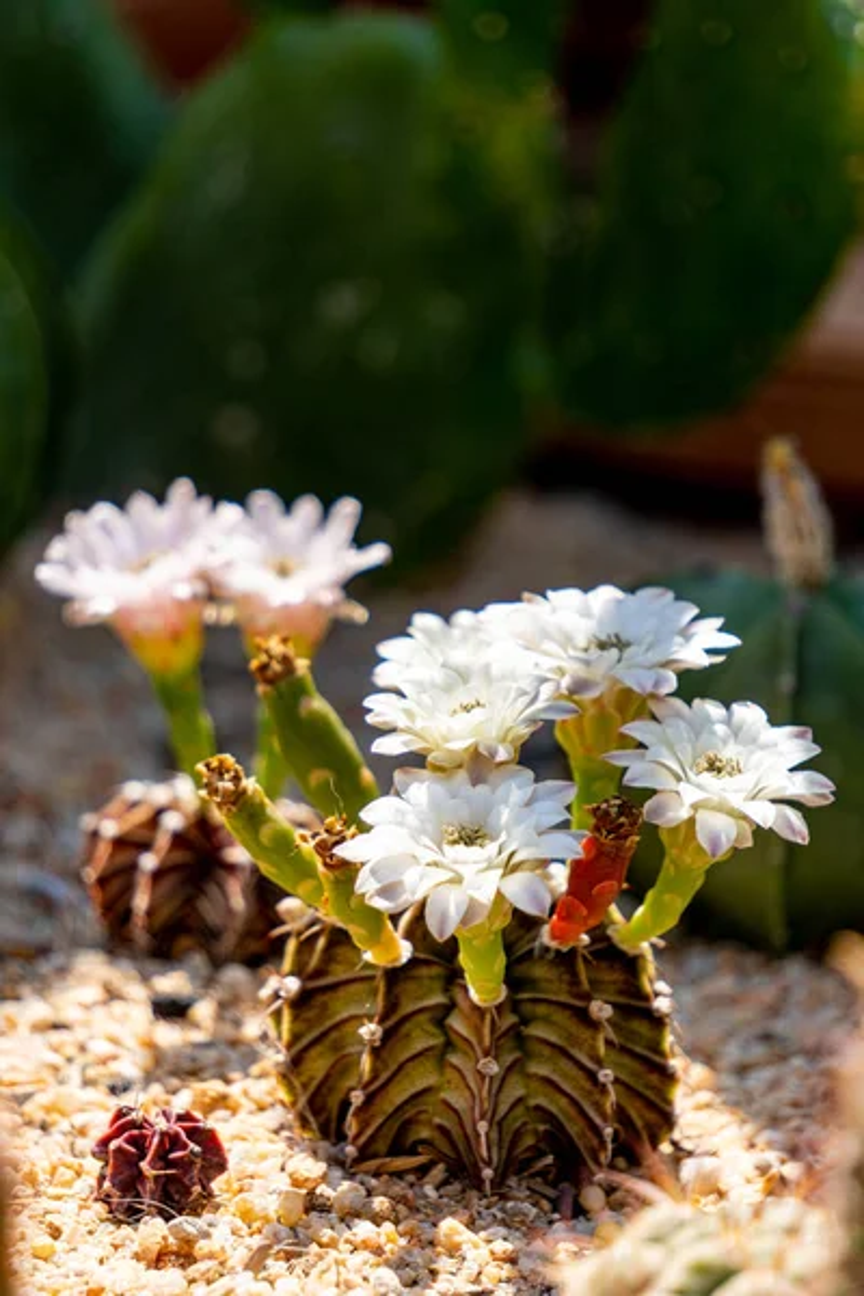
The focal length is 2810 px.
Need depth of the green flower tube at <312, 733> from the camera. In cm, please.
46.0
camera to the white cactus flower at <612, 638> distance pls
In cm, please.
45.0
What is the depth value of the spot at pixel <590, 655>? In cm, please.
44.2
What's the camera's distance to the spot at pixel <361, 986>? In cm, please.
45.7
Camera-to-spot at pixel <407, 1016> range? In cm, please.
44.6
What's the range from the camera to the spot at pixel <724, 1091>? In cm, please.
50.1
